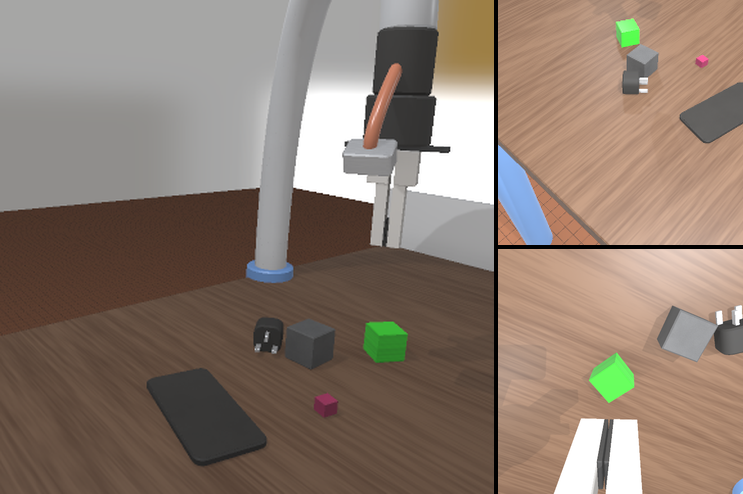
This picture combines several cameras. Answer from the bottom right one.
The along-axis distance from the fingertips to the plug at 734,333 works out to 4.7 inches.
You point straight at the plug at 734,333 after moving 5.0 inches right and 1.4 inches up.
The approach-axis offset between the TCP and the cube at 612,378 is 4.7 inches.
